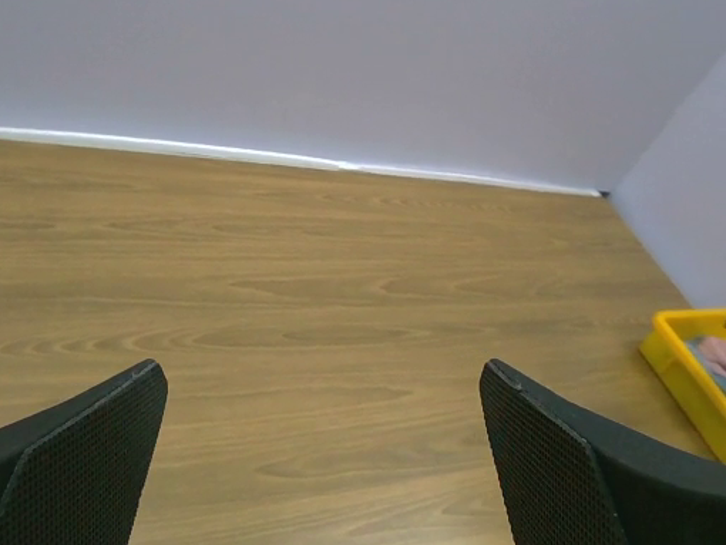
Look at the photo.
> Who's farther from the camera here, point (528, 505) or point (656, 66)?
point (656, 66)
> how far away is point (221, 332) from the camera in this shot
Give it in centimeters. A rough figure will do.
approx. 57 cm
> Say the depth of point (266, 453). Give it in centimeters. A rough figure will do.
approx. 49 cm
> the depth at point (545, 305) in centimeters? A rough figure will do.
approx. 78 cm
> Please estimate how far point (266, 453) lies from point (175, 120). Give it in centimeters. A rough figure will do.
approx. 48 cm
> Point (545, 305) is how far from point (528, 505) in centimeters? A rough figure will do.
approx. 71 cm
